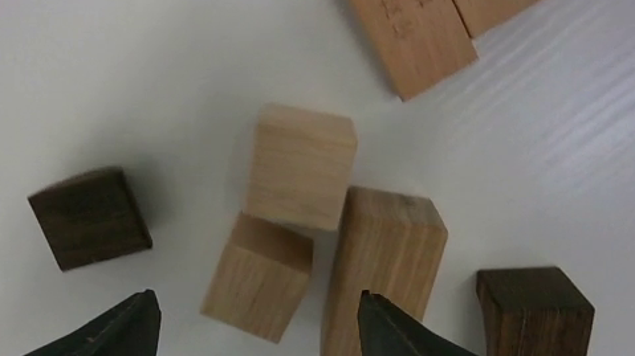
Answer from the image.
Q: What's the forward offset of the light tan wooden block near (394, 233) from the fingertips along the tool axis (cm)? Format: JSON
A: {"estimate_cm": 2.1}
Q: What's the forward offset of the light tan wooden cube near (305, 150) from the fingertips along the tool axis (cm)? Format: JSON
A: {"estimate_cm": 3.4}
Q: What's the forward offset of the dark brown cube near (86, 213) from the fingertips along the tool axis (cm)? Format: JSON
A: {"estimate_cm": 4.0}
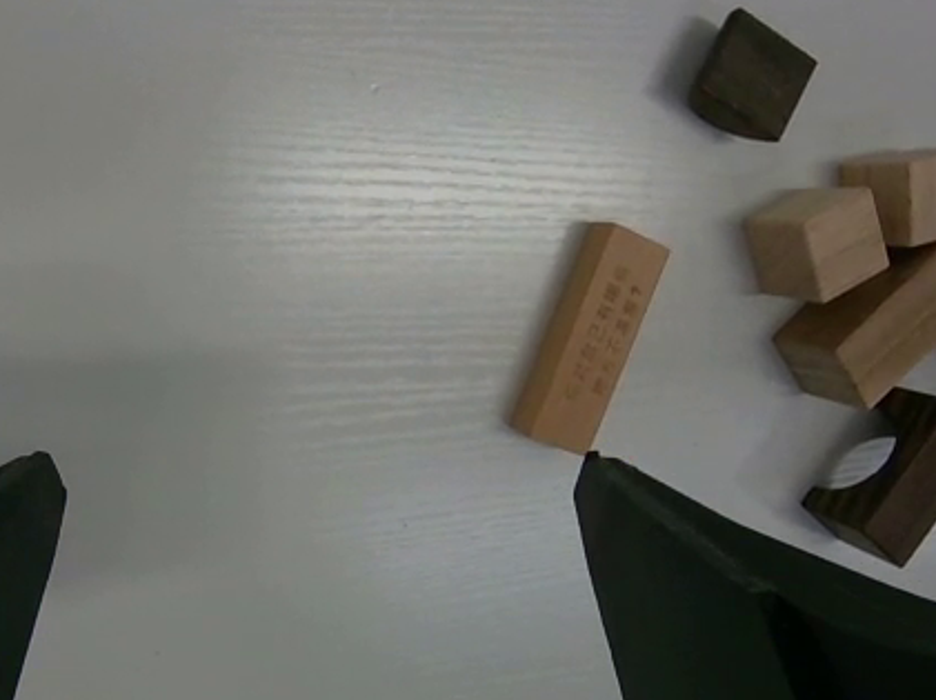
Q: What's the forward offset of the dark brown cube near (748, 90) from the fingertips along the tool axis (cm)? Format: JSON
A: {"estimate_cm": 16.6}
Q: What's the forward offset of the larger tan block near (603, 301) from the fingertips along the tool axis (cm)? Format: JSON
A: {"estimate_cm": 11.6}
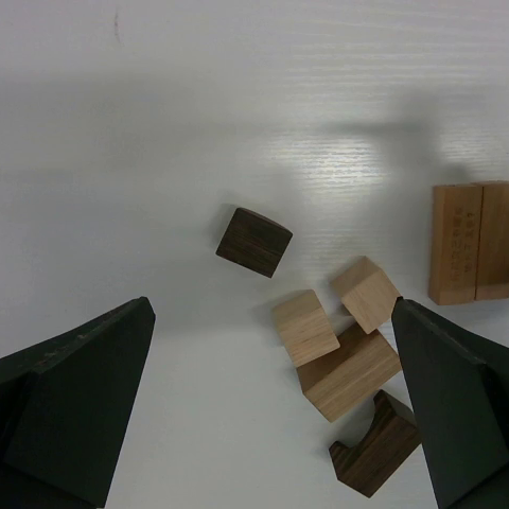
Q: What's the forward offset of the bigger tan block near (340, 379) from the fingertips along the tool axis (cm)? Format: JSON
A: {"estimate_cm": 2.2}
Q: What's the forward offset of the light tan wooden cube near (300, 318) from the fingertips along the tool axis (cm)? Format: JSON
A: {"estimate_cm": 4.3}
